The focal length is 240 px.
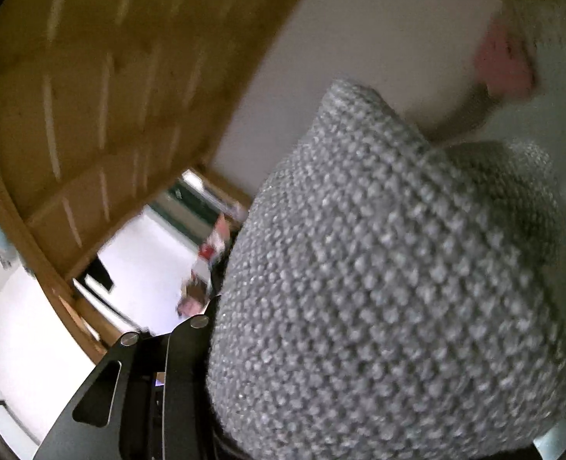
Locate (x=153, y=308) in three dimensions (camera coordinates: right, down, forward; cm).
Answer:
(-129.7, 79.6, 205.5)

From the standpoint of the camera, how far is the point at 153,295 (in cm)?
209.8

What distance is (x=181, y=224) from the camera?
2.293 m

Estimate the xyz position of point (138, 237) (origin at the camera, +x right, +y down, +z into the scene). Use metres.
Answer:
(-1.552, 0.091, 2.222)

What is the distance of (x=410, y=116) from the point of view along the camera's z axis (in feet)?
2.923

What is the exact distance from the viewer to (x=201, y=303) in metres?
1.718

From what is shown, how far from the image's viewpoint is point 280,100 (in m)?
1.056

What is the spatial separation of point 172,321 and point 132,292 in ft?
1.689

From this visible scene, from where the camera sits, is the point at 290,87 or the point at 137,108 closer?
the point at 137,108

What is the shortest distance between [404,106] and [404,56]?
0.818 feet

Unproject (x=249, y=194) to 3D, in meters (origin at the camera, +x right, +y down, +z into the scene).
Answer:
(-0.212, -0.226, 1.496)

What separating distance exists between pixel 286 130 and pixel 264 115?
0.144 metres

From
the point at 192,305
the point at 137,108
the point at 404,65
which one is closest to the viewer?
the point at 137,108

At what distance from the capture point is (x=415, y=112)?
868 millimetres

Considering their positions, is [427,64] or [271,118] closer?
[427,64]

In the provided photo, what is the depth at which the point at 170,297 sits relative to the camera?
216.5 centimetres

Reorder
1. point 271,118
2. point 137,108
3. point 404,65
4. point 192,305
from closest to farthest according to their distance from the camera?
point 137,108, point 404,65, point 271,118, point 192,305

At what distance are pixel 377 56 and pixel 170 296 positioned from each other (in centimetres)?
254.4

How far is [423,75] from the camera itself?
75.0cm

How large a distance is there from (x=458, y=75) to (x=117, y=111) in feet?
4.245

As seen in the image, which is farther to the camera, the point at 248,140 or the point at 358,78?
the point at 248,140

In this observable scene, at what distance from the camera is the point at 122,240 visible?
2.130m

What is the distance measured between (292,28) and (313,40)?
11.4cm
